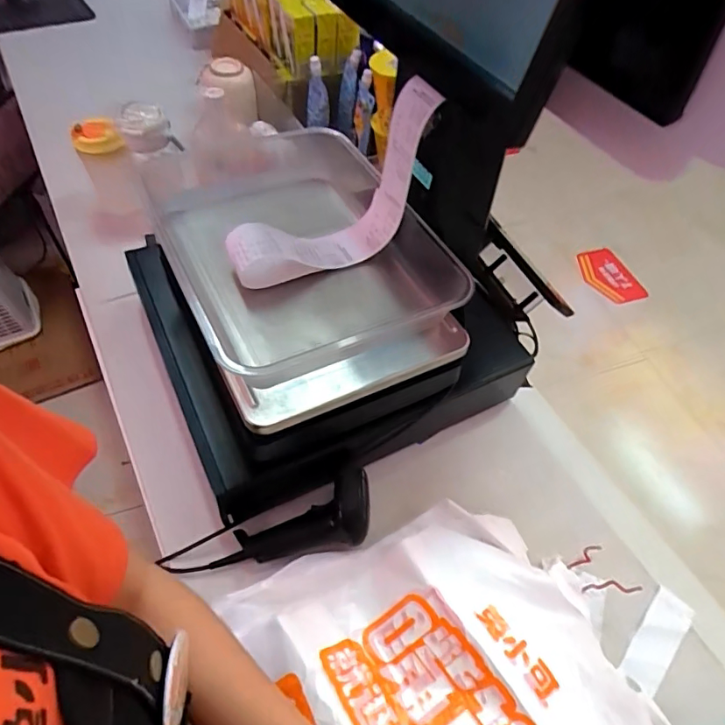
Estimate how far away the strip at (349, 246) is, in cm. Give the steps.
Edge pixels: (236, 276), (443, 99)
True span ~ 29.3 cm
Apparent span = sqrt((443 - 236)**2 + (276 - 99)**2) = 272 px
Focal length ~ 500 px
Depth = focal length * true span / apparent span = 500 * 29.3 / 272 = 53.9 cm
